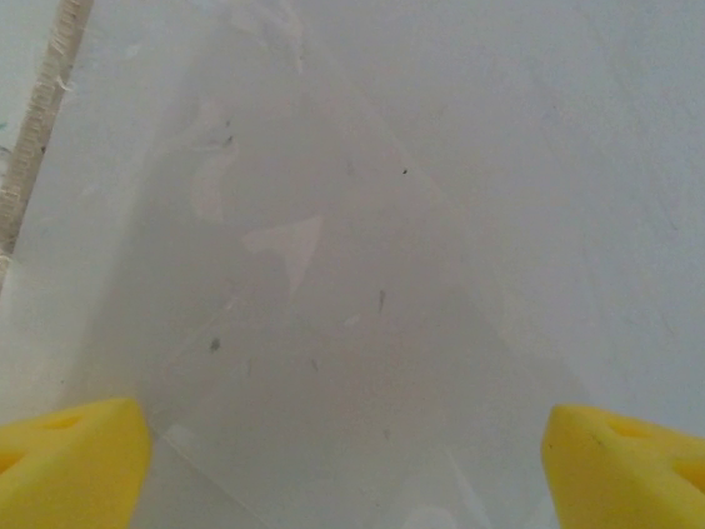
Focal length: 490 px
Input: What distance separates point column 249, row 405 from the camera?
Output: roughly 3.8 inches
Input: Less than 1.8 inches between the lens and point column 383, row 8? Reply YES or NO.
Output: NO
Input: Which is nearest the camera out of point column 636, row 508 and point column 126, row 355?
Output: point column 636, row 508
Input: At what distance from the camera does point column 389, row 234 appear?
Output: roughly 4.3 inches
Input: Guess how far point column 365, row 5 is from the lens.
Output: roughly 4.3 inches
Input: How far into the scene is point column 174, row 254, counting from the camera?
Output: roughly 3.7 inches
